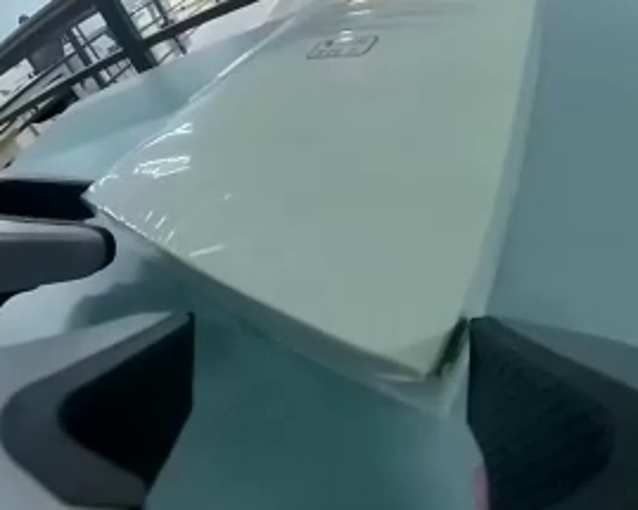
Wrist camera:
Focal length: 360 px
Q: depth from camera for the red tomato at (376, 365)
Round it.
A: not in the image
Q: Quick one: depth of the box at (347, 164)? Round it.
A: 12 cm
